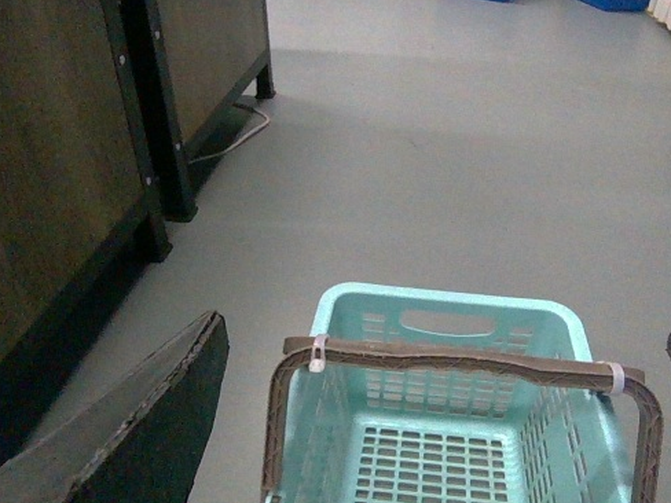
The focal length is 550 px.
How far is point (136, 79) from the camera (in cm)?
93.2
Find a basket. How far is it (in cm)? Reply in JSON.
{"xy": [426, 439], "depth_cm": 68.5}
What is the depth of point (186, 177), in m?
1.067
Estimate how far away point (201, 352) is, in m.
0.087
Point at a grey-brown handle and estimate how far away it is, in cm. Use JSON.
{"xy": [396, 356], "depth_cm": 39.5}
